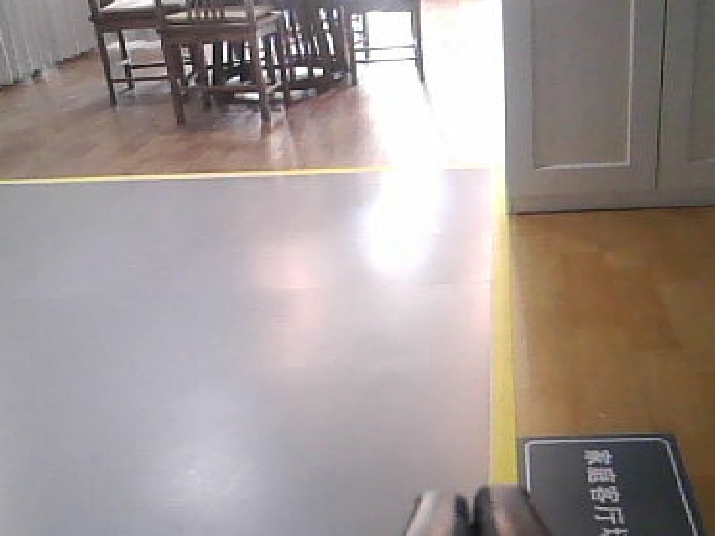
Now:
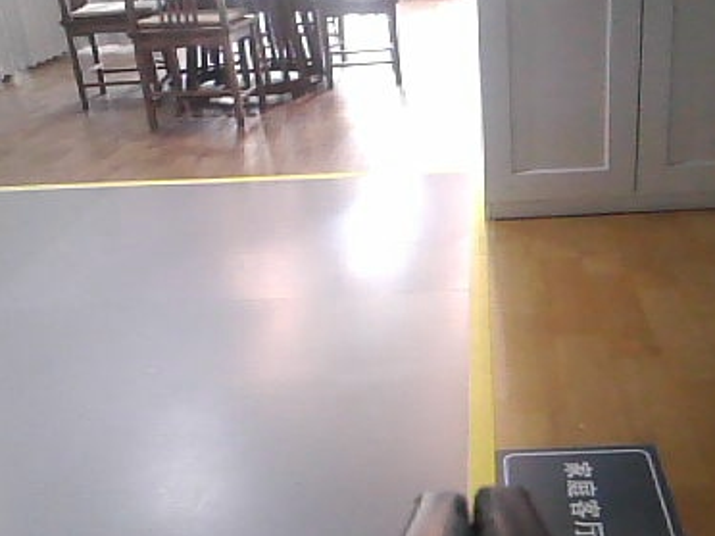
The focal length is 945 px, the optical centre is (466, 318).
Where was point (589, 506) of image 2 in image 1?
[608, 491]
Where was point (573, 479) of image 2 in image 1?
[593, 466]
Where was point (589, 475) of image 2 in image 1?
[608, 462]
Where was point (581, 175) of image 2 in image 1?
[603, 171]
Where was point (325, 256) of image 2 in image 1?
[350, 248]
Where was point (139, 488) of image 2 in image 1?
[170, 469]
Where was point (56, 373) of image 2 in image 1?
[88, 359]
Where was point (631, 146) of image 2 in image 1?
[653, 142]
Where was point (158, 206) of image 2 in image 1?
[186, 198]
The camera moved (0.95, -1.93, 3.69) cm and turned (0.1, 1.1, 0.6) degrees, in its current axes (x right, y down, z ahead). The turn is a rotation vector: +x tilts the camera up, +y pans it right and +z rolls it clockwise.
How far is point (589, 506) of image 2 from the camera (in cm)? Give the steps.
In image 1: (608, 491)
Lens distortion: small
Corrected for the turn = (608, 491) rotated by (-0.1, -1.1, -0.6) degrees = (591, 491)
Shift in y = 491 − 506 = -15 px
Pixels from centre = 491 − 318 = 173 px
Depth = (focal length × move down − pixels from centre × move ahead) / shift = (945 × (-1.93) − 173 × 3.69) / (-15) = (-1823.85 − 638.37) / (-15) = -2462.22 / (-15) = 164.1 cm
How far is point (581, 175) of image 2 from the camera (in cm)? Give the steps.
In image 1: (603, 171)
Lens distortion: small
Corrected for the turn = (603, 171) rotated by (-0.1, -1.1, -0.6) degrees = (583, 172)
Shift in y = 172 − 175 = -3 px, too small to triangulate
Depth by eye ≈ 296.5 cm
